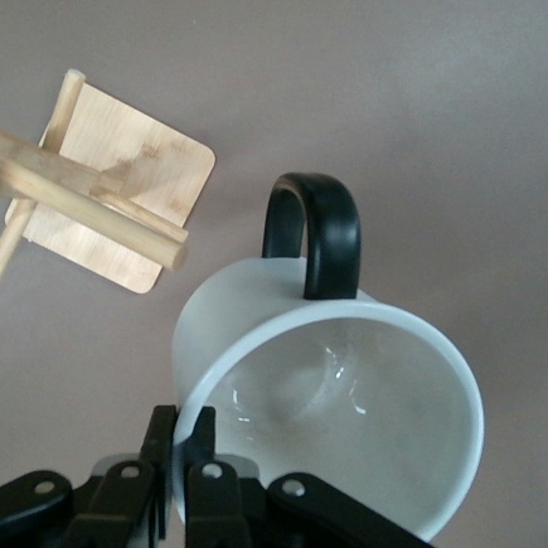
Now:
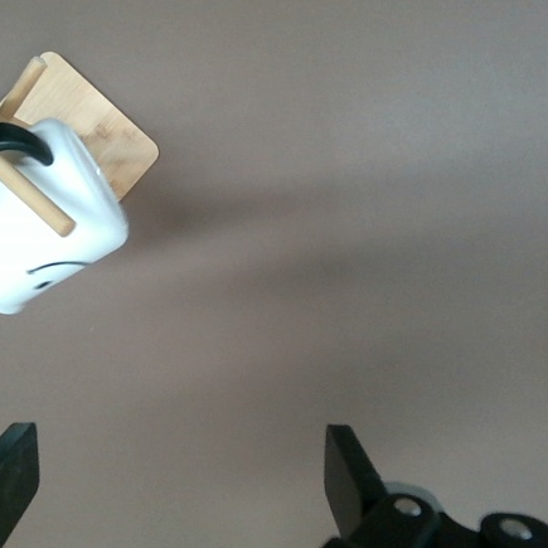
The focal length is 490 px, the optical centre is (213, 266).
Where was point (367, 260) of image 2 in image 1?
[477, 213]
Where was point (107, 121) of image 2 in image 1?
[152, 138]
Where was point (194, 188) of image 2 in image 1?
[262, 184]
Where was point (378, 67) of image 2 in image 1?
out of view
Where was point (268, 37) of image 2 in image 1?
out of view
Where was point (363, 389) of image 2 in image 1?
[510, 361]
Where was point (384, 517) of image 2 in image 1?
on the gripper
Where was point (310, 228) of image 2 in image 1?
[403, 194]
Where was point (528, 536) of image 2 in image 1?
on the gripper
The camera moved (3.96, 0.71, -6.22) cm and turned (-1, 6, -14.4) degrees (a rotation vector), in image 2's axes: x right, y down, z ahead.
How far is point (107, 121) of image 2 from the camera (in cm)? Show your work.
In image 1: (152, 138)
Lens distortion: small
Without the rotation = (152, 138) rotated by (1, -6, 14.4) degrees = (135, 109)
Disparity in x = 135 - 107 = 28 px
Pixels from centre = 135 - 213 = -78 px
Depth = (focal length * move right - pixels from centre * move ahead) / disparity = (490 * 3.96 - (-78) * (-6.22)) / 28 = (1940.4 - 485.16) / 28 = 1455.24 / 28 = 52.0 cm
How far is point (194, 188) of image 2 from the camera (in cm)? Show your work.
In image 1: (262, 184)
Lens distortion: small
Without the rotation = (262, 184) rotated by (1, -6, 14.4) degrees = (231, 184)
Disparity in x = 231 - 194 = 37 px
Pixels from centre = 231 - 213 = 18 px
Depth = (focal length * move right - pixels from centre * move ahead) / disparity = (490 * 3.96 - 18 * (-6.22)) / 37 = (1940.4 - (-111.96)) / 37 = 2052.36 / 37 = 55.5 cm
